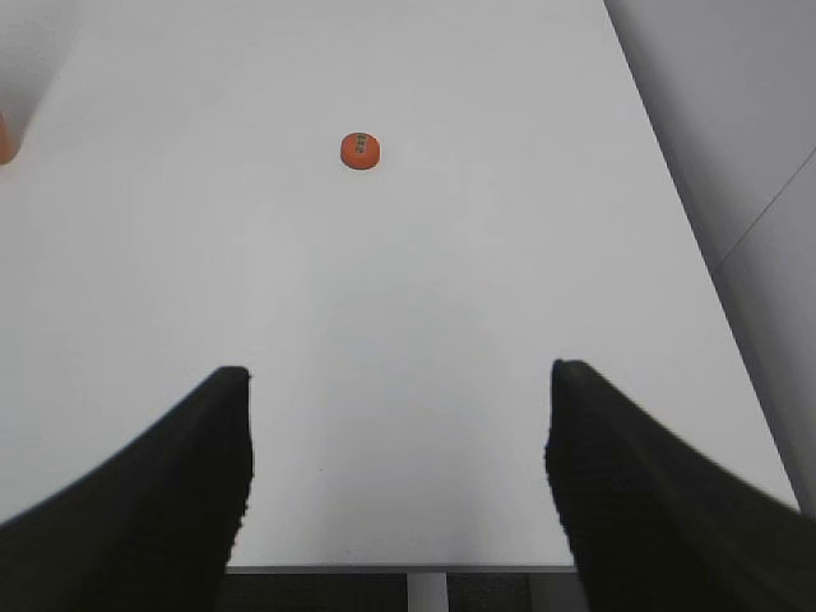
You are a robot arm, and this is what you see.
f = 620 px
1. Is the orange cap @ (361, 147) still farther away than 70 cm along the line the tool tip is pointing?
no
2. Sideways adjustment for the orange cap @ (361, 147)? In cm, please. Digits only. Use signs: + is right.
-2.5
